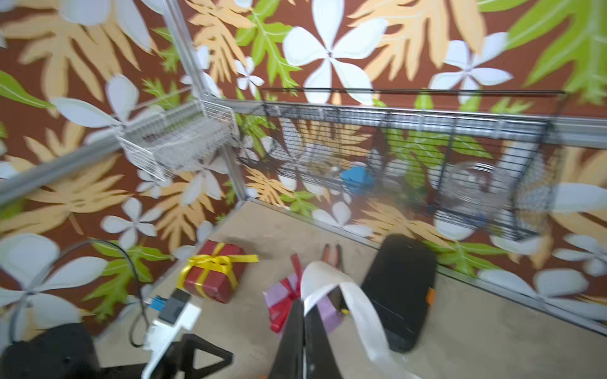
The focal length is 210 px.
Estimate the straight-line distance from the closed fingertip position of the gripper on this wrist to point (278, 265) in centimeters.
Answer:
59.9

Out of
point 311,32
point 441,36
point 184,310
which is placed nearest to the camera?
point 184,310

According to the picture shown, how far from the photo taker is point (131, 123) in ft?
1.90

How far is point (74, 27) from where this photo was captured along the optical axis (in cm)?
45.8

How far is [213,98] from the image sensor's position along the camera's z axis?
700mm

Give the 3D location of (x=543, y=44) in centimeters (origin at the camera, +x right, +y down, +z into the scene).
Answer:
(32.5, -18.2, 28.6)

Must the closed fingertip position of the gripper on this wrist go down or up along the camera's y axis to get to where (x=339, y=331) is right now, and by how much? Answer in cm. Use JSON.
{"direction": "down", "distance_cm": 26.4}

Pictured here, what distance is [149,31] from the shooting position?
1.877ft

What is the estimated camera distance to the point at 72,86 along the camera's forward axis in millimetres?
473

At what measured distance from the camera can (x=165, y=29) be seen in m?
0.60

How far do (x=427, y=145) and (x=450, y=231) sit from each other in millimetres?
237

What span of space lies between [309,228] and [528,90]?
23.70 inches

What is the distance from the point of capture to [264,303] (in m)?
0.58

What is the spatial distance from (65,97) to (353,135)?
0.65 m

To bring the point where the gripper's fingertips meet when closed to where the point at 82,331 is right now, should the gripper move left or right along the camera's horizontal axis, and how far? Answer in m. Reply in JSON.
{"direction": "left", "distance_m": 0.245}

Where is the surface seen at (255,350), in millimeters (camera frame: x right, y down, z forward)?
(-110, 356, 502)

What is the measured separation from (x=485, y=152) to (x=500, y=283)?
0.36m

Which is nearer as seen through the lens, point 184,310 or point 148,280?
point 184,310

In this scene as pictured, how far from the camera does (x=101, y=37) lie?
0.50 m

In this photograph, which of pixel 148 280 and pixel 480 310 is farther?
pixel 148 280

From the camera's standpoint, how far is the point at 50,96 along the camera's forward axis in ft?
1.48

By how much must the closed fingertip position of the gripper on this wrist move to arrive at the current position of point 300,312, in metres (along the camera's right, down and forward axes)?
(-0.001, -0.006, -0.013)

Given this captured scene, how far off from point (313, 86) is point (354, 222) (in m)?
0.41

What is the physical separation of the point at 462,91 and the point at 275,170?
558 millimetres

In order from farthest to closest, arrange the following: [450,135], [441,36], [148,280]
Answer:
[148,280], [450,135], [441,36]

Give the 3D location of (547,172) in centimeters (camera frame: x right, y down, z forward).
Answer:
(41.9, -2.5, 36.3)

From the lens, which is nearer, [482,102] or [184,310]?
[184,310]
